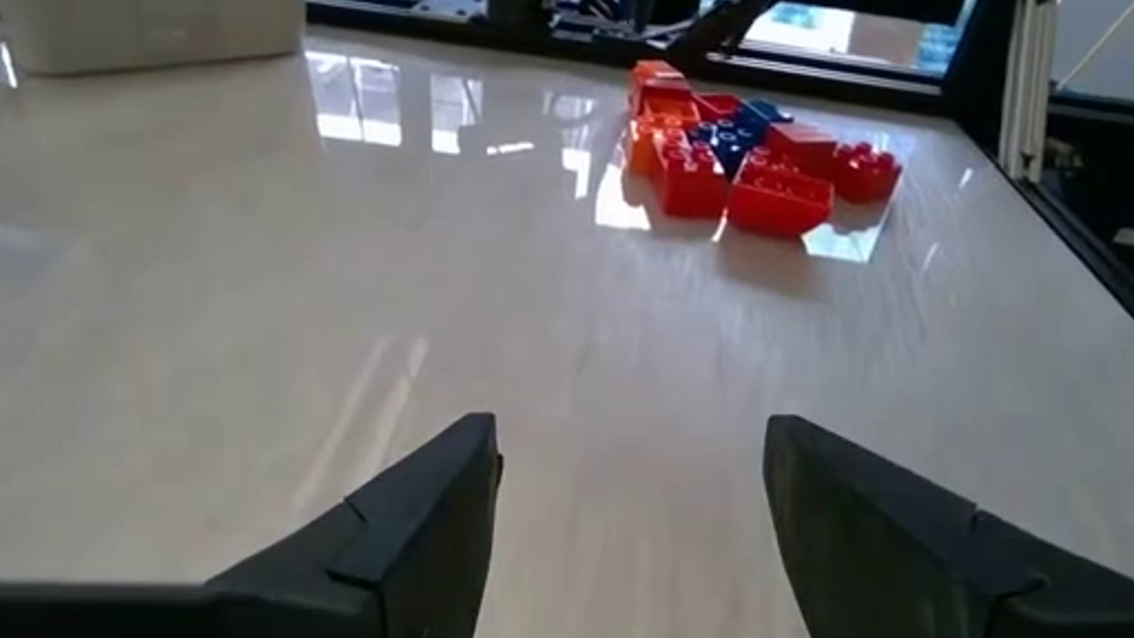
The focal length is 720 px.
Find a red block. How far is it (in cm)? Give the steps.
Pixel: (867, 169)
Edges: (831, 172), (900, 172)
Span in the image = 900 - 831 = 69 px
Physical span: about 3.9 cm
Distance from the camera = focal length * physical span / span in the image = 720 * 3.9 / 69 = 40.7 cm
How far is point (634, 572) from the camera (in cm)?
19.5
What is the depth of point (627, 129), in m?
0.46
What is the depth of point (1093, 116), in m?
0.54
